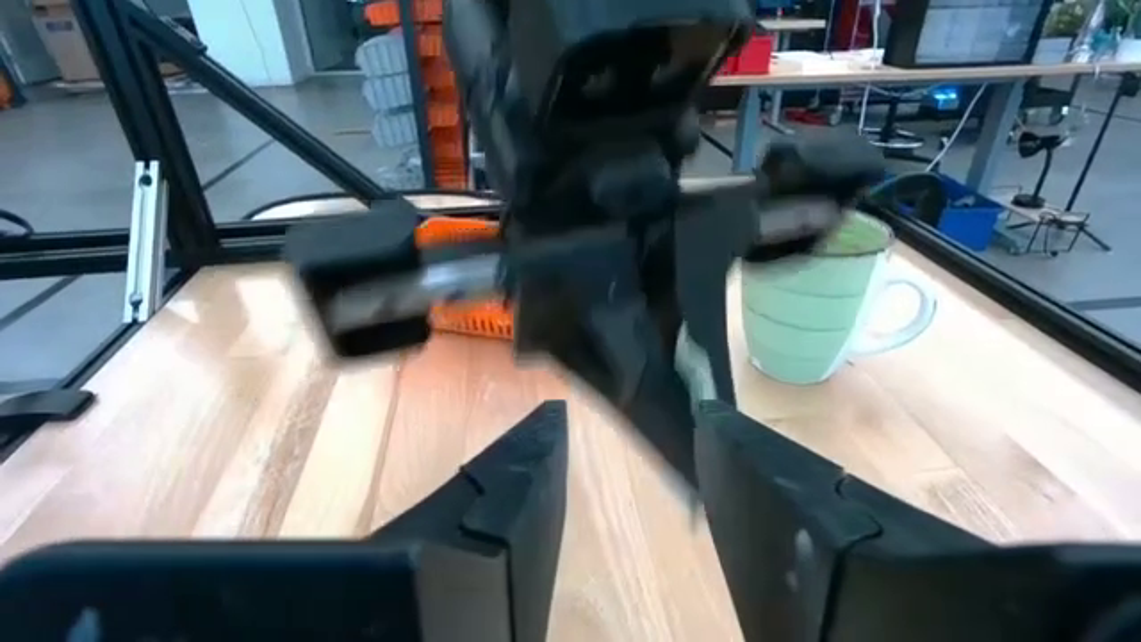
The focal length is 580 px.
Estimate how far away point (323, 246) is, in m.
0.14
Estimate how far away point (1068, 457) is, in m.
0.33
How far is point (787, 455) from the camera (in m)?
0.08
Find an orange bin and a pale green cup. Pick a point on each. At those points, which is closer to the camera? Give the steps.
Orange bin: pixel (482, 321), depth ≈ 43.6 cm
Pale green cup: pixel (806, 300), depth ≈ 34.7 cm
Comparison: 34.7 < 43.6
Closer: pale green cup
